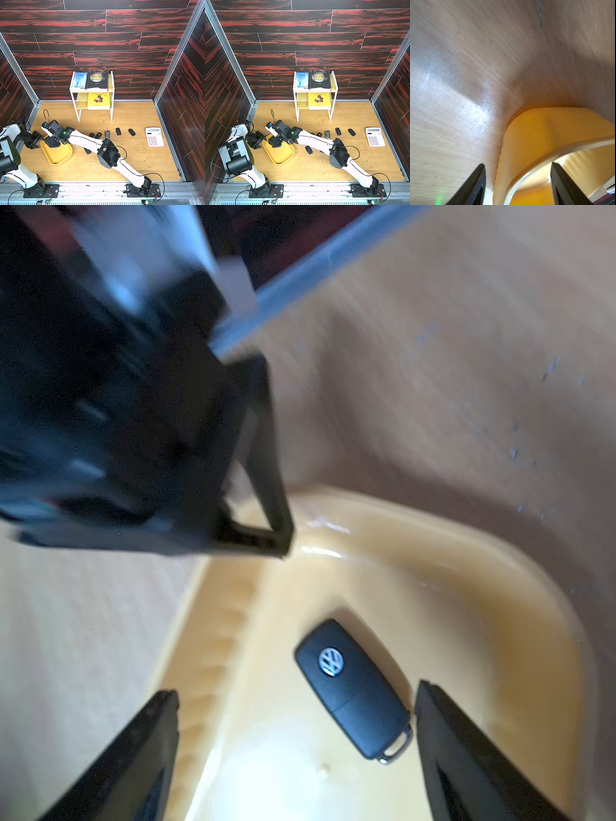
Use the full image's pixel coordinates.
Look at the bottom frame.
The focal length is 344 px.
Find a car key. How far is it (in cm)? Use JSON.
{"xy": [354, 687], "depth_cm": 17.9}
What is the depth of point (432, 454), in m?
0.227
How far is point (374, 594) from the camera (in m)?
0.207
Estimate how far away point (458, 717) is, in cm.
7.4
